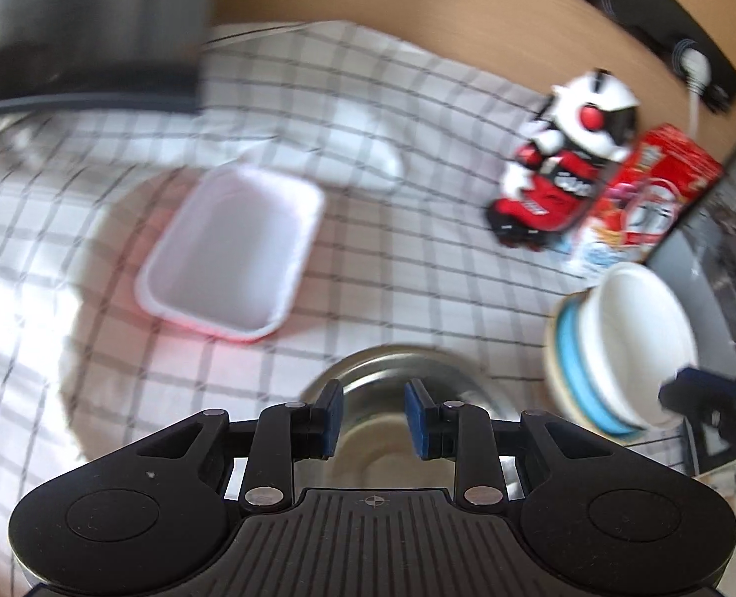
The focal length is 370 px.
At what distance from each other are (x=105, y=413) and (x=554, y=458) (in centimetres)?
27.0

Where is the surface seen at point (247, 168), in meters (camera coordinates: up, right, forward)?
(0.127, -0.118, 0.336)

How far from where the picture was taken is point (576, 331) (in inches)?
10.12

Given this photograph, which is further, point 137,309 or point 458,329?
point 458,329

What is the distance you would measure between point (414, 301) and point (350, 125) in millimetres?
195

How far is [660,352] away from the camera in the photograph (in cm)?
27.3

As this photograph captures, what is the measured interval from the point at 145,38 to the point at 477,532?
366 millimetres

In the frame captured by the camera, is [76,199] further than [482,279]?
No

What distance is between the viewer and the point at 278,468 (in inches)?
2.73

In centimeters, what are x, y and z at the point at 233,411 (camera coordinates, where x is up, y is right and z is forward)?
(-8.1, -9.5, 24.4)

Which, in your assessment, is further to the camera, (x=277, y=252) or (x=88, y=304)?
(x=277, y=252)

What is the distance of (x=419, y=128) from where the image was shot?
1.262 feet

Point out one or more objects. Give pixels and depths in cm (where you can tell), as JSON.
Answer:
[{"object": "blue dishes", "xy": [578, 368], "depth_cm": 24.6}, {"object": "red-rimmed tray", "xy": [233, 254], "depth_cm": 31.5}, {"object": "metal bowl", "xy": [401, 368]}, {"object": "checked tabletop", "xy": [123, 358], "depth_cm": 23.1}]

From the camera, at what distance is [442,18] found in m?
0.305

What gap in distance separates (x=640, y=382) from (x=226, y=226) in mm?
426

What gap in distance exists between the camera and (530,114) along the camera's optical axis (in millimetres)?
397

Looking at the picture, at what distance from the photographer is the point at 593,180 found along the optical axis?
1.081 ft

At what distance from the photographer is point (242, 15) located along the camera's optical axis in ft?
0.946
